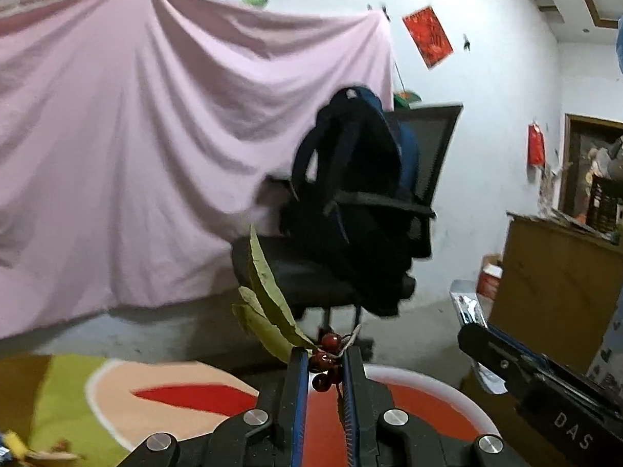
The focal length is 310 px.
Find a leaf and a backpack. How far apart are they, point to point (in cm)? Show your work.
Leaf: at (275, 309), depth ≈ 13.0 cm
Backpack: at (360, 221), depth ≈ 65.5 cm
Offset across the image ≈ 16.5 cm
Depth offset = 65.5 − 13.0 = 52.5 cm
Straight-line distance = √(offset across the image² + depth offset²) = √(16.5² + 52.5²) = 55.0 cm
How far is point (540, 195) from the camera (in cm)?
261.9
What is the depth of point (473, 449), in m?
0.062
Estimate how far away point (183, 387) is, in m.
0.286
